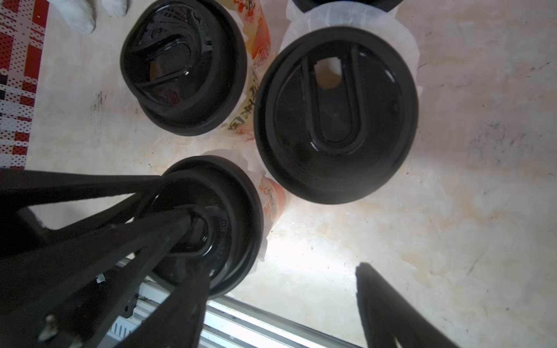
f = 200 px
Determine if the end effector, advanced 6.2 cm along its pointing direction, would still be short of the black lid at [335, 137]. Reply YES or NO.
NO.
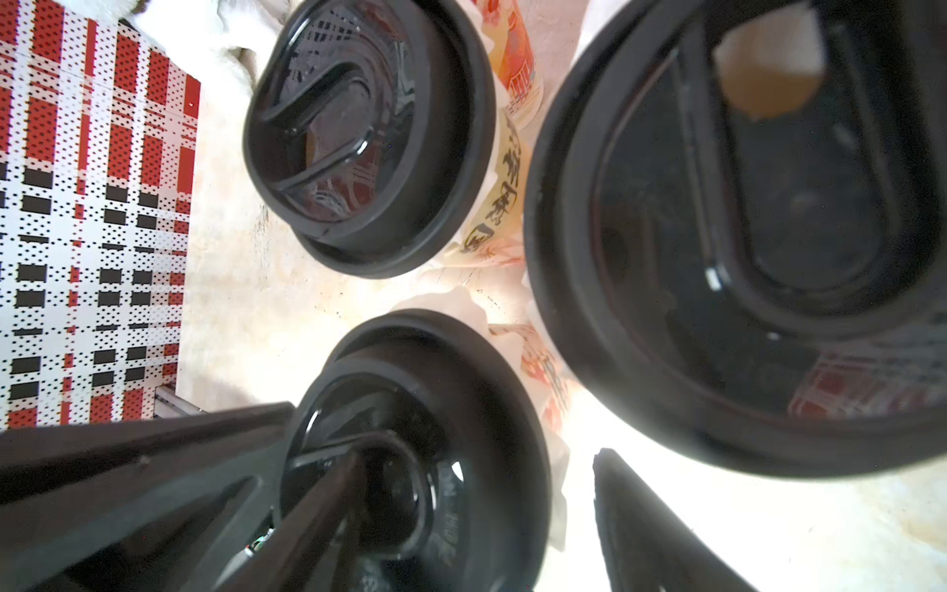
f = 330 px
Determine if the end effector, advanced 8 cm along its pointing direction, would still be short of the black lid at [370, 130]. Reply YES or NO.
NO.
